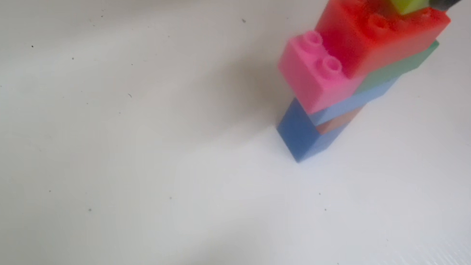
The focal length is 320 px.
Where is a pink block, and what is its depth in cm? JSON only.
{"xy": [313, 71], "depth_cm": 16.2}
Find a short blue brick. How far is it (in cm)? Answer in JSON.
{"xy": [303, 139], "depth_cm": 22.3}
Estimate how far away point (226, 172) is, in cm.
21.7
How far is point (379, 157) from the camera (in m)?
0.26
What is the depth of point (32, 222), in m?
0.17
